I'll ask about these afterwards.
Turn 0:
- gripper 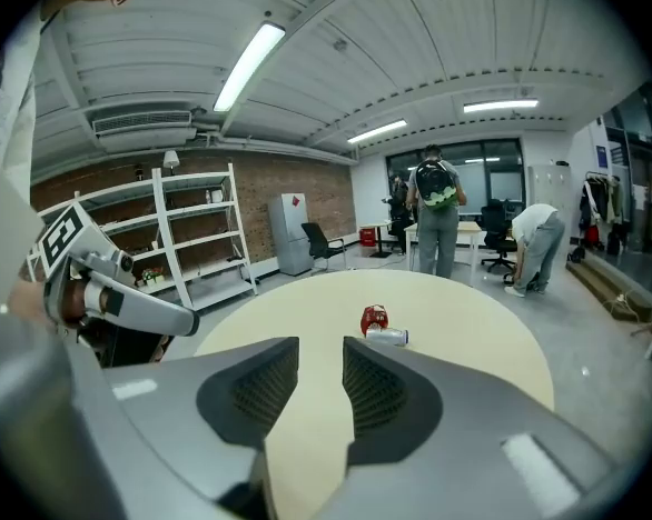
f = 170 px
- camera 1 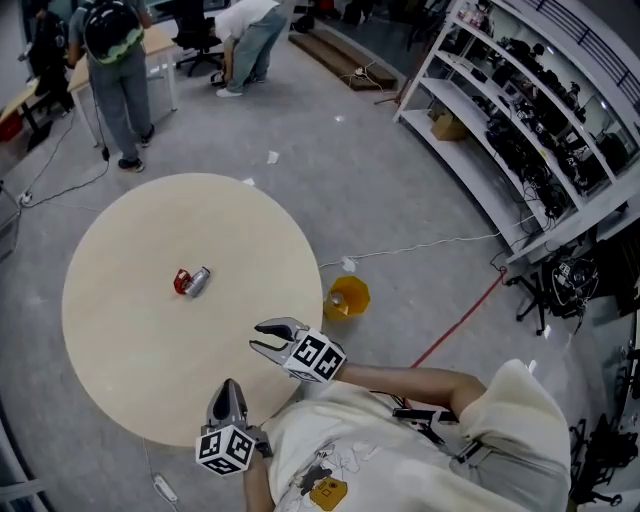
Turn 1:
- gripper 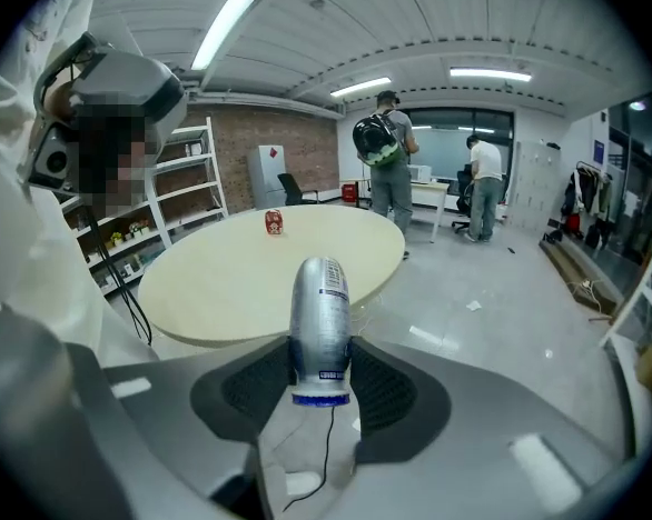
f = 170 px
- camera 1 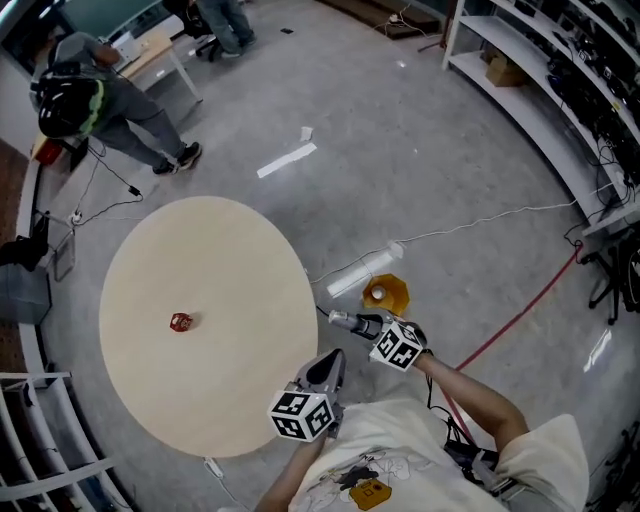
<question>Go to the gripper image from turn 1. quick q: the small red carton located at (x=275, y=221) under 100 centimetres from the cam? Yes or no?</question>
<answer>Yes.</answer>
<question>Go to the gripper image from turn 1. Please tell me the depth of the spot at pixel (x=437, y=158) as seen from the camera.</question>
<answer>Approximately 334 centimetres.</answer>
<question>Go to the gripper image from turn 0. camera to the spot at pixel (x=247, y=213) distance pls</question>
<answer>Approximately 285 centimetres.</answer>
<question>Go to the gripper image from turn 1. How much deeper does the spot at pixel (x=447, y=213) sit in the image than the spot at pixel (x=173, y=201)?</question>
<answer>Approximately 127 centimetres.</answer>
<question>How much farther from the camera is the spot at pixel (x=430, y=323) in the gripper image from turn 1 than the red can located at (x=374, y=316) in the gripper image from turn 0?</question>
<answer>63 centimetres.</answer>
